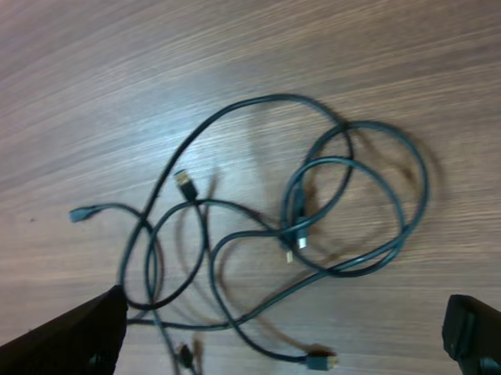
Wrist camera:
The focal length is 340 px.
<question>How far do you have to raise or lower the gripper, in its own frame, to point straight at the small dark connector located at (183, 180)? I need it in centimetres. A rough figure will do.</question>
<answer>down by 7 centimetres</answer>
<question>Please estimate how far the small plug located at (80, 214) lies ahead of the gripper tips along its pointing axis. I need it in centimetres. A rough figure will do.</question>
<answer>29 centimetres</answer>
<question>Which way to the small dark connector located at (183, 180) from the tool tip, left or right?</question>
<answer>left</answer>
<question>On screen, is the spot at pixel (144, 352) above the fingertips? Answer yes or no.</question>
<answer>no</answer>
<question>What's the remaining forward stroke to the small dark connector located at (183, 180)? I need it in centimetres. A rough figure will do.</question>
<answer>25 centimetres</answer>
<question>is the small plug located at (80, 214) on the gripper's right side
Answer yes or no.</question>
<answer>no</answer>
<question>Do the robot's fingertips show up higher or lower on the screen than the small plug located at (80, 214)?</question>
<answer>lower</answer>
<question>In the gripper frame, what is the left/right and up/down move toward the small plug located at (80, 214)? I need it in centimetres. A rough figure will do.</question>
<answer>left by 26 centimetres / down by 13 centimetres</answer>
